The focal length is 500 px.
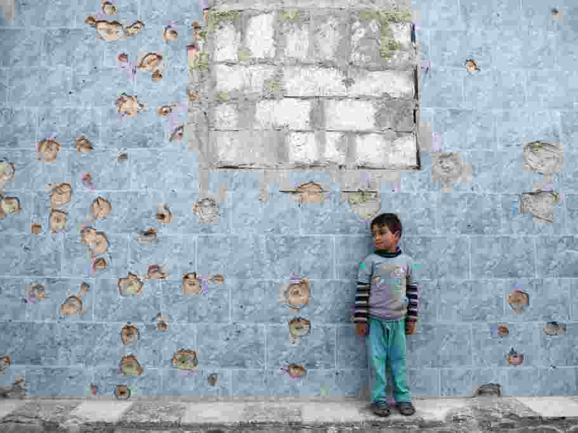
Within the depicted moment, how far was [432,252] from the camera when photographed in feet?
9.71

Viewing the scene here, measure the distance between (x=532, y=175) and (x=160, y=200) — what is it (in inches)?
89.0

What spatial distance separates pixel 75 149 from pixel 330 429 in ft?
7.09

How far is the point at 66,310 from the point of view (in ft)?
9.46

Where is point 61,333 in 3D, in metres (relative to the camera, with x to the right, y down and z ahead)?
(-1.32, 0.67, 2.87)

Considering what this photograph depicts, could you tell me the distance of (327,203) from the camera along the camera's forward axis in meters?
2.97

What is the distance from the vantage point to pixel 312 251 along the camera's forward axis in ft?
9.64

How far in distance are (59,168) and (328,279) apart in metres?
1.74

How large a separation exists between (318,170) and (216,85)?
0.82m

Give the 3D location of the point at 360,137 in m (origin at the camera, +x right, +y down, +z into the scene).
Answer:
(0.44, -0.48, 3.01)

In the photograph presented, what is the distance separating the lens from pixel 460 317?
2.93 m

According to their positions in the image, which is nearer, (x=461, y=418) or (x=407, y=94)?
(x=461, y=418)

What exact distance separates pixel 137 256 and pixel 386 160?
5.23 feet

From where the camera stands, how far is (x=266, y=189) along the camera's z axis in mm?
2969

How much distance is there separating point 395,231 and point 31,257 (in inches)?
83.6

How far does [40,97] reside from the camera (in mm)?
3038

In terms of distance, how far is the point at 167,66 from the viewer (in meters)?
3.07

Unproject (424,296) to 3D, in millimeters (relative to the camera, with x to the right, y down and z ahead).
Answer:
(802, 472, 2929)

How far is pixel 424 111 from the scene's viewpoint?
3062 millimetres

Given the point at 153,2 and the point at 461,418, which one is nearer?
the point at 461,418
